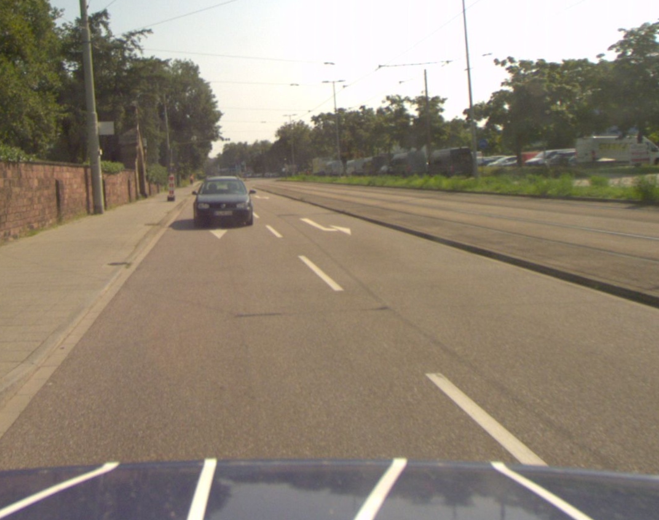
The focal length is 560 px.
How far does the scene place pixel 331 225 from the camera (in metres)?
16.8

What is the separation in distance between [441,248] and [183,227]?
8.18 meters

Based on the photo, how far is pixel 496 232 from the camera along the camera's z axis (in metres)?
13.6

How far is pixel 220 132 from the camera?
72.5m

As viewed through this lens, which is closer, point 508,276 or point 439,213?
point 508,276

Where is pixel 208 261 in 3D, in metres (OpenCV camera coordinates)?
(-2.33, 0.05, 10.27)

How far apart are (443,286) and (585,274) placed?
1.95m

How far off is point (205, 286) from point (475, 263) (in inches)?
187

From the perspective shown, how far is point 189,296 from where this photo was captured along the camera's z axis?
296 inches

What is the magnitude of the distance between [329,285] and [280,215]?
1228 centimetres

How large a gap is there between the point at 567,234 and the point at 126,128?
104 feet

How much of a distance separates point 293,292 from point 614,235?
740 centimetres

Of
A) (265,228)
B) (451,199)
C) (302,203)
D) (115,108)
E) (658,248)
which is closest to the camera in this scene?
(658,248)

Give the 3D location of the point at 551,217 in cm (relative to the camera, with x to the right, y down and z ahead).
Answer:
(542, -122, 1590)

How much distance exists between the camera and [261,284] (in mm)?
8366

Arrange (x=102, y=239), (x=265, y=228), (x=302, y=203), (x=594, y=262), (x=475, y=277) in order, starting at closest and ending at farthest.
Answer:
(x=475, y=277)
(x=594, y=262)
(x=102, y=239)
(x=265, y=228)
(x=302, y=203)

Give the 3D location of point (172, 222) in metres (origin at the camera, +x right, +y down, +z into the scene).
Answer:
(-5.43, -1.24, 18.39)

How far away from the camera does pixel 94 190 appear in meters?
20.0

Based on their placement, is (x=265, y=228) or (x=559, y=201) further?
(x=559, y=201)

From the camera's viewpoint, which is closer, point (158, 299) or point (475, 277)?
point (158, 299)

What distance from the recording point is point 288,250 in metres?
11.8

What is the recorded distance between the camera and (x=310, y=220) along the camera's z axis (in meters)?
18.6

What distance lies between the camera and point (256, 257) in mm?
10924
